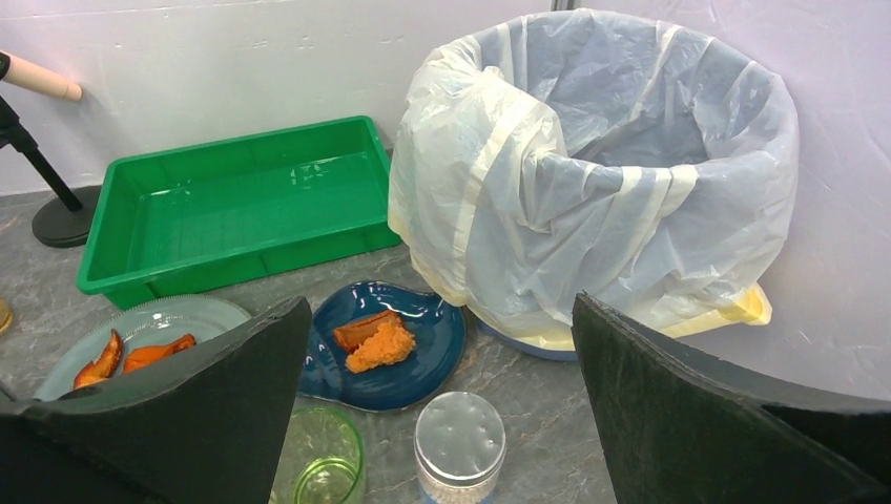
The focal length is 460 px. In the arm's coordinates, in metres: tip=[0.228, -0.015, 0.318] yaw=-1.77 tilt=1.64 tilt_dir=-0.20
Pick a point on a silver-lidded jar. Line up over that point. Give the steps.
Silver-lidded jar: at (459, 429)
Going straight down, the gripper lands at: (444, 471)
Gap right in the image ~ 0.009 m
Gap up in the image ~ 0.024 m
Image right, in the arm's axes = (cos(yaw), sin(yaw)) = (cos(-1.77), sin(-1.77)) = (-0.198, -0.980)
Image up, in the arm's axes = (-sin(yaw), cos(yaw)) = (0.980, -0.198)
Move = gap right * image right + gap up * image up = 0.009 * (-0.198, -0.980) + 0.024 * (0.980, -0.198) = (0.022, -0.014) m
Goal = tip + move = (0.228, -0.015) + (0.022, -0.014) = (0.250, -0.029) m
Length of the move = sqrt(0.022**2 + (-0.014)**2) = 0.026 m
Lined up already (within 0.02 m)? 0.026 >= 0.02, so no
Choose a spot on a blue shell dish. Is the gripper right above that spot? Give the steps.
Blue shell dish: at (397, 385)
Going straight down, the gripper lands at: (444, 471)
Gap right in the image ~ -0.048 m
Gap up in the image ~ 0.124 m
Image right, in the arm's axes = (cos(yaw), sin(yaw)) = (cos(-1.77), sin(-1.77)) = (-0.198, -0.980)
Image up, in the arm's axes = (-sin(yaw), cos(yaw)) = (0.980, -0.198)
Move = gap right * image right + gap up * image up = -0.048 * (-0.198, -0.980) + 0.124 * (0.980, -0.198) = (0.131, 0.022) m
Goal = tip + move = (0.228, -0.015) + (0.131, 0.022) = (0.359, 0.007) m
Length of the move = sqrt(0.131**2 + 0.022**2) = 0.133 m
Lined up (within 0.02 m)? 0.133 >= 0.02, so no
